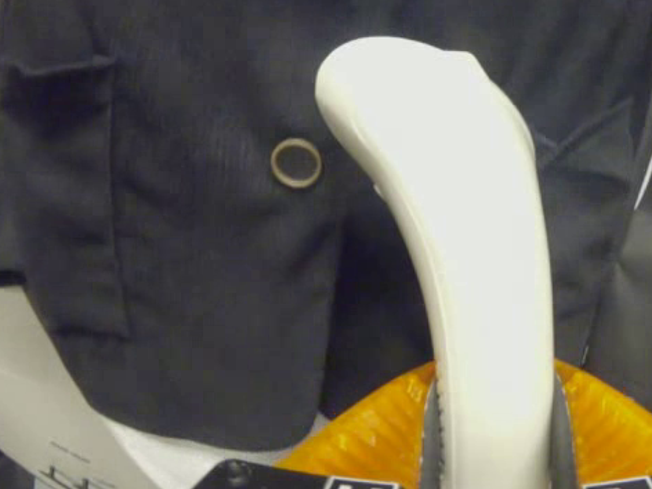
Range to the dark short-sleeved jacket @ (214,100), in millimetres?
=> 154 millimetres.
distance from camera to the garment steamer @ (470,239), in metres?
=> 0.108 metres.
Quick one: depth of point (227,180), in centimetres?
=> 16.5 centimetres.
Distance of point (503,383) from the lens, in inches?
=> 4.0 inches.
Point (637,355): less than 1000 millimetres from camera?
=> Yes.
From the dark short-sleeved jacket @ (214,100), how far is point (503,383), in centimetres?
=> 14.1 centimetres.
